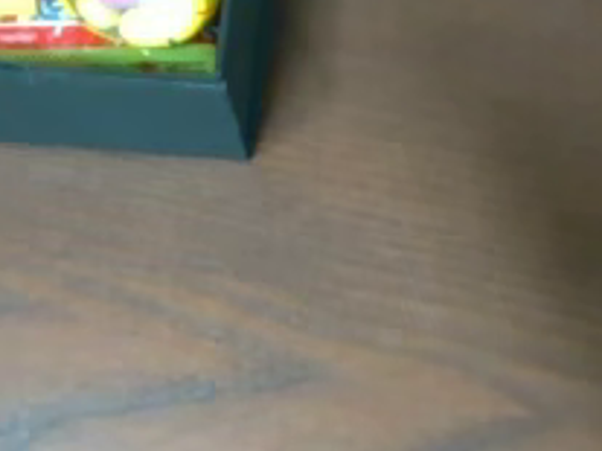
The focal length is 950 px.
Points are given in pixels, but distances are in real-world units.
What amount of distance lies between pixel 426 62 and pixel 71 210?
0.147 metres

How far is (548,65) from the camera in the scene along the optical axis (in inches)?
14.47

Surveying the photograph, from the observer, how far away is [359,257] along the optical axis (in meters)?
0.353

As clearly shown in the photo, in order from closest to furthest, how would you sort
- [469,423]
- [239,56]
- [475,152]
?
[239,56] → [469,423] → [475,152]

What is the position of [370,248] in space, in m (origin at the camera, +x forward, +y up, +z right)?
(0.354, -0.008, 0.027)

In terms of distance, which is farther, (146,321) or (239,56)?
(146,321)

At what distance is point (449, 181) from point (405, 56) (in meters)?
0.054

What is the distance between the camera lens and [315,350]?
0.346 m

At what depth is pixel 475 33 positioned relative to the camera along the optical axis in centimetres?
37.2

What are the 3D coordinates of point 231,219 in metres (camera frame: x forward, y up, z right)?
(0.358, 0.003, -0.025)

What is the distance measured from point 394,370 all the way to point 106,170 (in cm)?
13.1

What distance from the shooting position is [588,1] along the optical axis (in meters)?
0.374

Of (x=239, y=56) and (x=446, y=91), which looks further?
(x=446, y=91)

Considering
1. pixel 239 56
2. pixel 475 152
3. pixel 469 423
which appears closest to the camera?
pixel 239 56

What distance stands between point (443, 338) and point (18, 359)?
150 millimetres

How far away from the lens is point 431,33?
373mm

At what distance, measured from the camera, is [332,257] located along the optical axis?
0.353 metres

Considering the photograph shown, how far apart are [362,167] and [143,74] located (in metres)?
0.099

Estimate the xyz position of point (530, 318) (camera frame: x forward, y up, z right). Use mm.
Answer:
(345, -34, 84)

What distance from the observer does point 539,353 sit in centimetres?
34.2

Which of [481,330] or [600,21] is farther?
[600,21]

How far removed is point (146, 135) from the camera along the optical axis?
34.7 centimetres

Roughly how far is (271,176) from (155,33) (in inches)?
2.93
